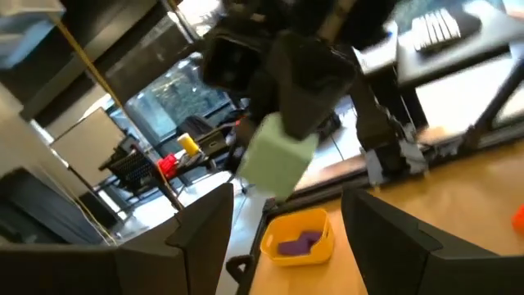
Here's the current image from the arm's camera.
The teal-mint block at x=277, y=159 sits 4.0 cm from the gripper's fingertips.
